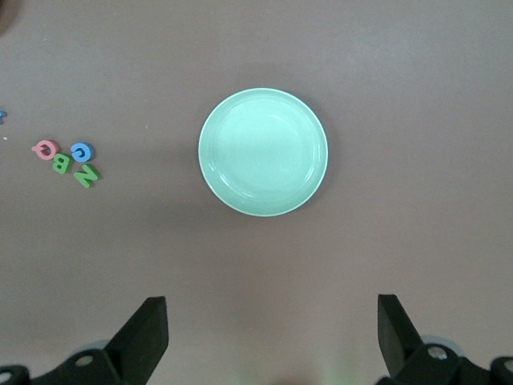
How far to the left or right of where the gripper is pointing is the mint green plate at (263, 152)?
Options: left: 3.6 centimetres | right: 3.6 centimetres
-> left: 3.6 centimetres
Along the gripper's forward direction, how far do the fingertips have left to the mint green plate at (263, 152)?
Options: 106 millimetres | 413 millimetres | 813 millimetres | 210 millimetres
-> 413 millimetres
